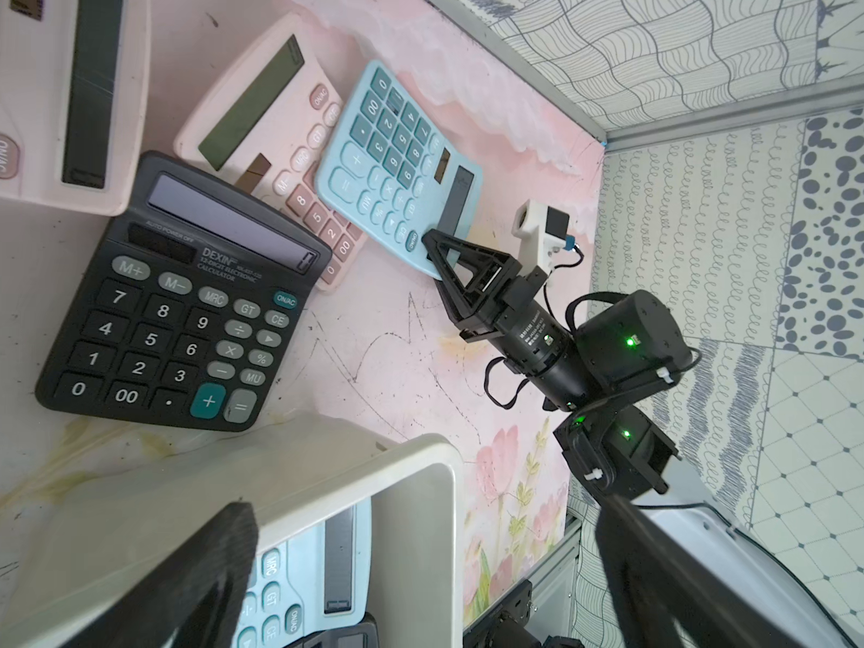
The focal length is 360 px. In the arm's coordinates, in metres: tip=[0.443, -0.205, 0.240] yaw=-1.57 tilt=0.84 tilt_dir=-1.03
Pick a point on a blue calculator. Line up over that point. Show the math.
Blue calculator: at (396, 179)
Spot straight below the gripper: (213, 379)
Offset right in the picture ≈ 0.138 m
Offset up in the picture ≈ 0.144 m
Picture right, in the arm's axes = (cos(yaw), sin(yaw)) = (cos(-1.57), sin(-1.57)) = (0.001, -1.000)
Picture up, in the arm's axes = (-sin(yaw), cos(yaw)) = (1.000, 0.001)
Move = offset right · picture right + offset up · picture up = 0.138 · (0.001, -1.000) + 0.144 · (1.000, 0.001) = (0.144, -0.138) m
Target = tip + move = (0.443, -0.205) + (0.144, -0.138) = (0.587, -0.343) m
Distance to move = √(0.144² + (-0.138)²) = 0.199 m
Already lined up (within 0.02 m)? 0.199 ≥ 0.02, so no
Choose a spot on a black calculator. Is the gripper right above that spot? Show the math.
Black calculator: at (201, 275)
Spot straight below the gripper: (213, 379)
Offset right in the picture ≈ -0.007 m
Offset up in the picture ≈ 0.064 m
Picture right, in the arm's axes = (cos(yaw), sin(yaw)) = (cos(-1.57), sin(-1.57)) = (0.001, -1.000)
Picture up, in the arm's axes = (-sin(yaw), cos(yaw)) = (1.000, 0.001)
Move = offset right · picture right + offset up · picture up = -0.007 · (0.001, -1.000) + 0.064 · (1.000, 0.001) = (0.064, 0.007) m
Target = tip + move = (0.443, -0.205) + (0.064, 0.007) = (0.507, -0.198) m
Distance to move = √(0.064² + 0.007²) = 0.064 m
Lined up (within 0.02 m)? 0.064 ≥ 0.02, so no
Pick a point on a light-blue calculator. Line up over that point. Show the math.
Light-blue calculator: at (309, 576)
Spot straight below the gripper: (213, 379)
Offset right in the picture ≈ 0.040 m
Offset up in the picture ≈ -0.125 m
Picture right, in the arm's axes = (cos(yaw), sin(yaw)) = (cos(-1.57), sin(-1.57)) = (0.001, -1.000)
Picture up, in the arm's axes = (-sin(yaw), cos(yaw)) = (1.000, 0.001)
Move = offset right · picture right + offset up · picture up = 0.040 · (0.001, -1.000) + (-0.125) · (1.000, 0.001) = (-0.125, -0.040) m
Target = tip + move = (0.443, -0.205) + (-0.125, -0.040) = (0.318, -0.245) m
Distance to move = √((-0.125)² + (-0.040)²) = 0.131 m
Already lined up (within 0.02 m)? 0.131 ≥ 0.02, so no
